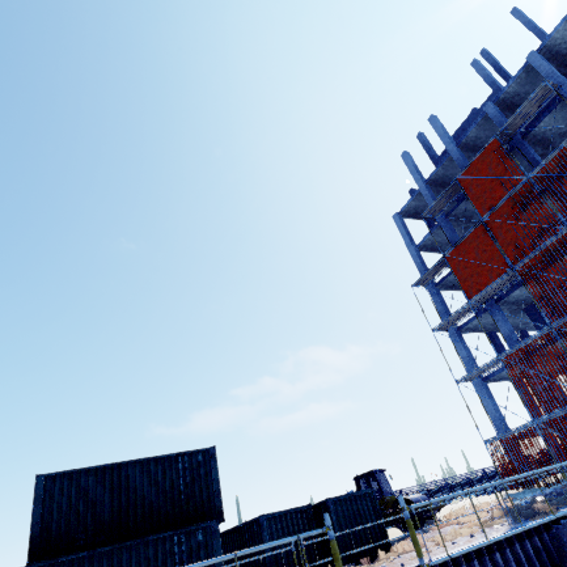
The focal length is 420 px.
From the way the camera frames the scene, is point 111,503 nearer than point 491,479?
Yes

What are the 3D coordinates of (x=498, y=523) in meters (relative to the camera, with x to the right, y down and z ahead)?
(8.19, 8.98, 16.40)

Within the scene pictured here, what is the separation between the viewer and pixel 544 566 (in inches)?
563

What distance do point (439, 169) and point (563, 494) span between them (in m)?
23.8

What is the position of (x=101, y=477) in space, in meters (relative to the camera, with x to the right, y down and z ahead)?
(-6.33, 6.67, 15.39)

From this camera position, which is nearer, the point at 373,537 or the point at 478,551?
the point at 478,551

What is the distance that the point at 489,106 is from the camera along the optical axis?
29.1 metres

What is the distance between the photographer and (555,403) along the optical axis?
83.9 ft

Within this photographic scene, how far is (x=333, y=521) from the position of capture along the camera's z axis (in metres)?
17.7

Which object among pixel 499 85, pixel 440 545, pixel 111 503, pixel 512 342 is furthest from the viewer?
pixel 499 85

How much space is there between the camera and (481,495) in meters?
28.3

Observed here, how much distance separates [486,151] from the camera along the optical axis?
27.1 metres

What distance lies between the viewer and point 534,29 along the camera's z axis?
112 feet

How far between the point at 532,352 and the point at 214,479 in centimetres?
1918

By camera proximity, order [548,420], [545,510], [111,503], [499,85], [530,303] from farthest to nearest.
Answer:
[499,85] > [530,303] > [548,420] > [545,510] > [111,503]

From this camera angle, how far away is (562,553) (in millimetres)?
14442

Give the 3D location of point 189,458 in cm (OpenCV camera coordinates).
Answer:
(-357, 660, 1670)

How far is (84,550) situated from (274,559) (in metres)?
6.71

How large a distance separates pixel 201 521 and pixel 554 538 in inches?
485

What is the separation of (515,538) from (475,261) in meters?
17.7

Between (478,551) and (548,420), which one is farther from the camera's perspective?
(548,420)

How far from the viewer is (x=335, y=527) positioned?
17639mm

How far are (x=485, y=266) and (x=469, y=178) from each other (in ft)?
20.6
